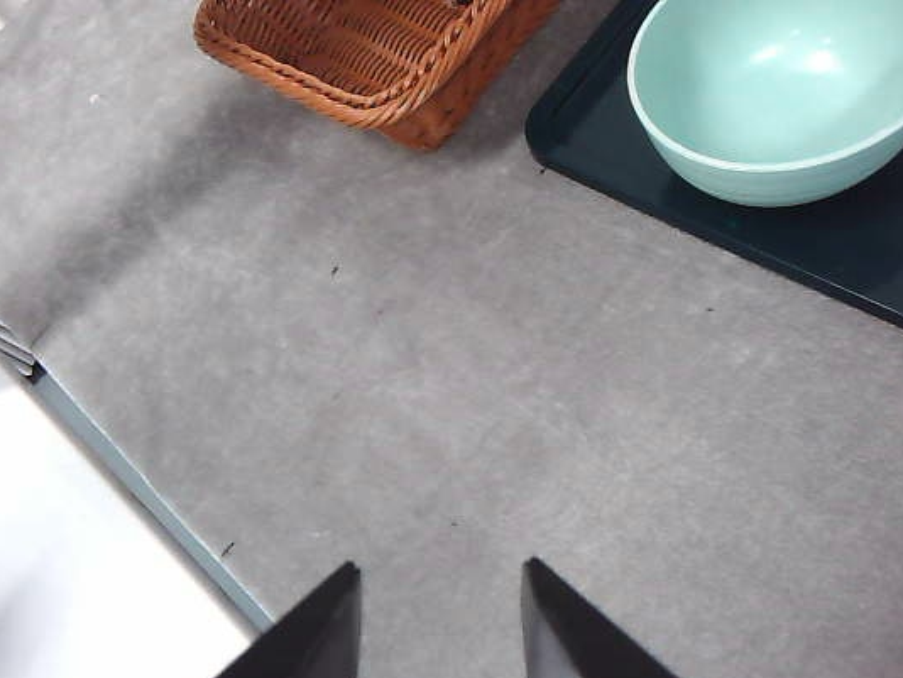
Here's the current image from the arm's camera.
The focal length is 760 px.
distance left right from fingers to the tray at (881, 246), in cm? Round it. 18 centimetres to the right
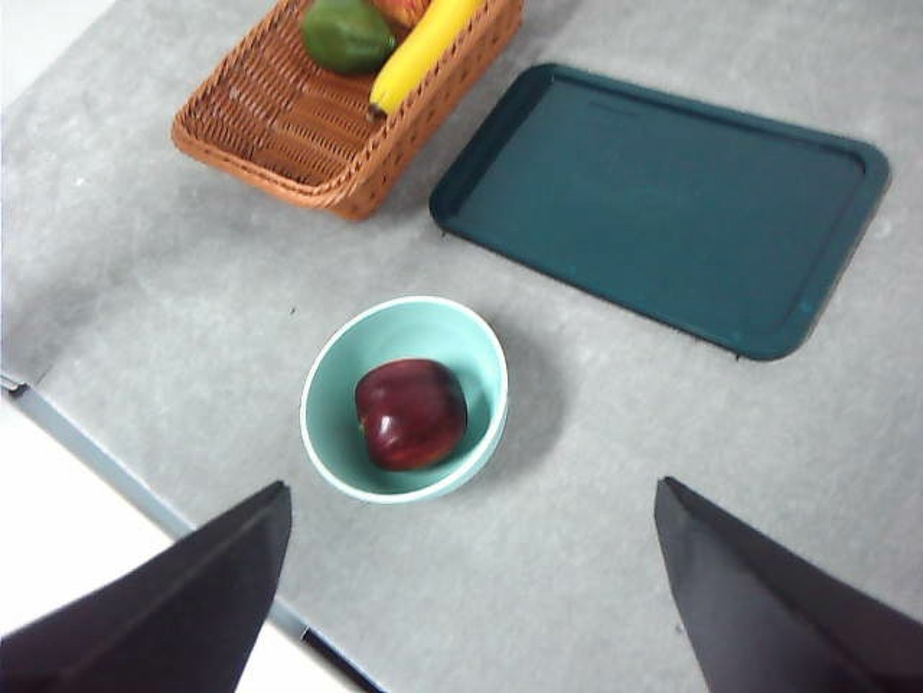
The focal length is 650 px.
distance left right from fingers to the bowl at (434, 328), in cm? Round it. 2 centimetres to the left
